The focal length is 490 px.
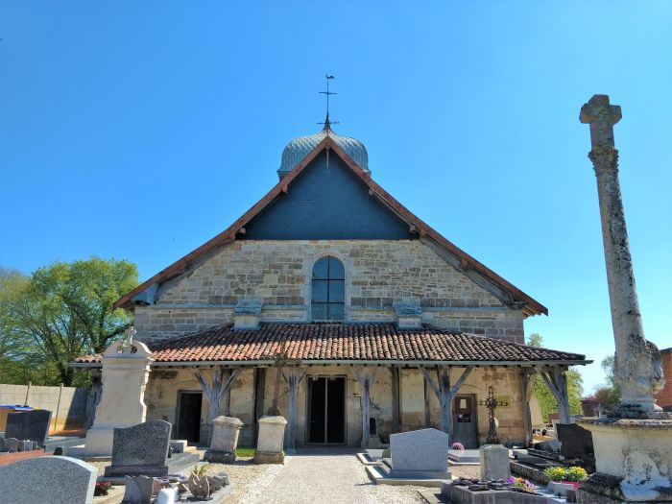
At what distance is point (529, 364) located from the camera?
13.8 meters

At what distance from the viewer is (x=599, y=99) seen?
5.18 metres

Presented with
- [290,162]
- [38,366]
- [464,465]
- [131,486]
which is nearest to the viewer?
[131,486]

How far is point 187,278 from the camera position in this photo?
56.4ft

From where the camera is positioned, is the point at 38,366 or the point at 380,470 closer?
the point at 380,470

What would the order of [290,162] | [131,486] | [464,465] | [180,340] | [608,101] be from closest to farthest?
1. [608,101]
2. [131,486]
3. [464,465]
4. [180,340]
5. [290,162]

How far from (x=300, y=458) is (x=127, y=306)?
29.4ft

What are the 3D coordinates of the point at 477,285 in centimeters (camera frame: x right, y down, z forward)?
(489, 116, 1694)

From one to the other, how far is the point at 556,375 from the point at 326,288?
304 inches

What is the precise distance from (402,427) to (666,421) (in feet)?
37.4

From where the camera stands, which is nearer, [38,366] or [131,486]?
[131,486]

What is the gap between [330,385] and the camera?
51.2ft

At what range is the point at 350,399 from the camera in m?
15.2

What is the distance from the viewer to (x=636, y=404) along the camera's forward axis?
428 centimetres

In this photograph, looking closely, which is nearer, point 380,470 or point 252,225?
point 380,470

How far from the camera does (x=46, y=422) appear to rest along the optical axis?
37.1 ft

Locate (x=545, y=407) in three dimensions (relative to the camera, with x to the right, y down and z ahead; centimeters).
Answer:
(1593, 1181, 3728)

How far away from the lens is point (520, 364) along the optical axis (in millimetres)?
13680

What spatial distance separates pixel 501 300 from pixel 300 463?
907cm

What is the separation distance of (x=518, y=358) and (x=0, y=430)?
15.8 meters

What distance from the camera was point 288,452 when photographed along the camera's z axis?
42.5ft

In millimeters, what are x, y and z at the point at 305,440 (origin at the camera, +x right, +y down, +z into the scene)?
(-925, 5757, 15016)

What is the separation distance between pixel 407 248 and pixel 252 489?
36.2 feet
